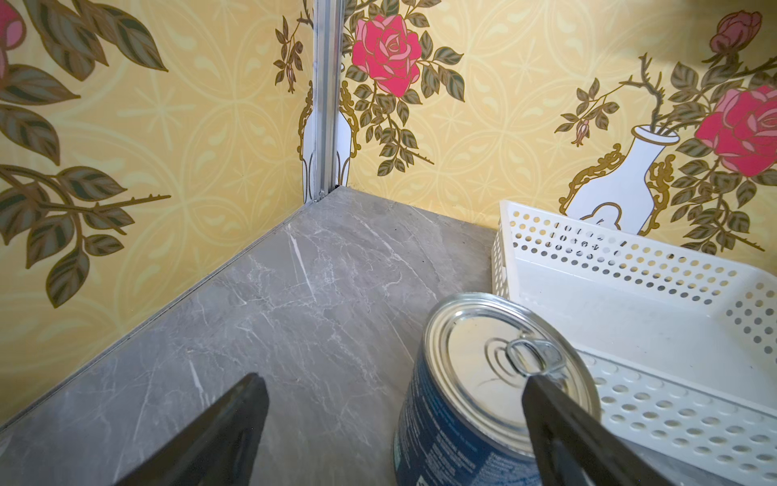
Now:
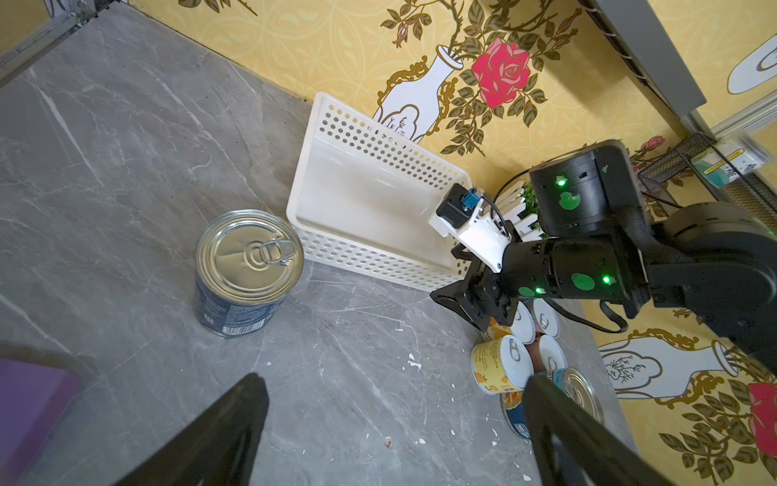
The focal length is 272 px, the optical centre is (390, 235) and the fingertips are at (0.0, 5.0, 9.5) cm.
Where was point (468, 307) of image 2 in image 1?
out of view
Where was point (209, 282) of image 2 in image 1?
[452, 397]
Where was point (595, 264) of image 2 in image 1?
out of view
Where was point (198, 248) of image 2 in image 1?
[426, 343]
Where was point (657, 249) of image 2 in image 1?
out of view
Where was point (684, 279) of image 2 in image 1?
out of view
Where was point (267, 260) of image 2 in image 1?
[525, 371]
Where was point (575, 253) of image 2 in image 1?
out of view
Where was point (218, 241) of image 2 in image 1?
[448, 334]
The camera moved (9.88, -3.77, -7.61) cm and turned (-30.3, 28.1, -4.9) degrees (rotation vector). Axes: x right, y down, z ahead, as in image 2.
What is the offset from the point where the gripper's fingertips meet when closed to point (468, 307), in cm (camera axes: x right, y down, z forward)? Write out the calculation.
Match in image 1: out of view, so can't triangulate
Estimated depth ≈ 30.1 cm
Right of the camera ≈ 8.6 cm
Down from the camera ≈ 7.5 cm
Offset = (right, down, depth) - fingertips = (8.6, 7.5, 30.1) - (0.0, 5.0, 9.5) = (8.6, 2.5, 20.6) cm
Would the fingertips close on that exact spot? no
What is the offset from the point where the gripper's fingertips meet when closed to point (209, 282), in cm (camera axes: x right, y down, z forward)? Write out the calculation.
Match in image 1: (452, 397)
Lens distortion: small
Without the rotation = (452, 397) rotated by (30.3, -28.1, 4.9) degrees = (307, 235)
Disparity in x = 307 - 209 = 98 px
Pixels from centre = 307 - 390 = -83 px
Depth = (focal length · move right - pixels from centre · move ahead) / disparity = (272 · 9.88 - (-83) · (-7.61)) / 98 = (2687.36 - 631.63) / 98 = 2055.73 / 98 = 21.0 cm
Right of the camera ≈ -14.0 cm
Down from the camera ≈ 3.4 cm
Offset = (right, down, depth) - fingertips = (-14.0, 3.4, 21.0) - (0.0, 5.0, 9.5) = (-14.0, -1.6, 11.5) cm
Would the fingertips close on that exact spot? no
